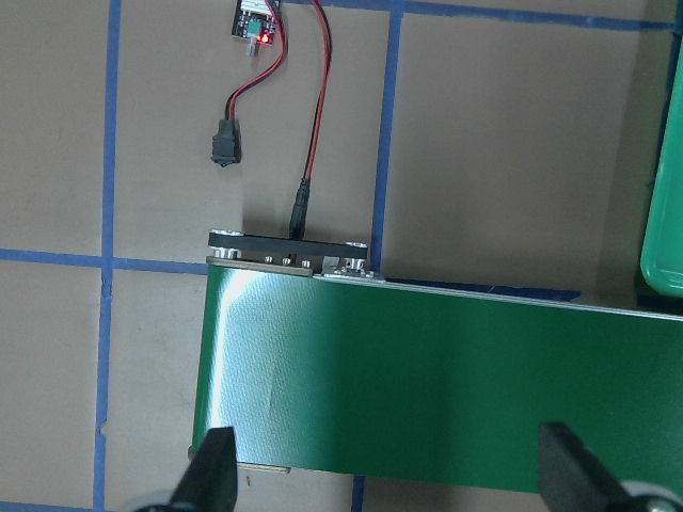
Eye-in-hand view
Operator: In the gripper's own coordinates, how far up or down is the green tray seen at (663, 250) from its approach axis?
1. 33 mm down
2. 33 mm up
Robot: 2
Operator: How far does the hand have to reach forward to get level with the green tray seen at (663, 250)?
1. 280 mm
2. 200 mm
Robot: 1
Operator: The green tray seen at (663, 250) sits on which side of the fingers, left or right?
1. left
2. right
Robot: 2
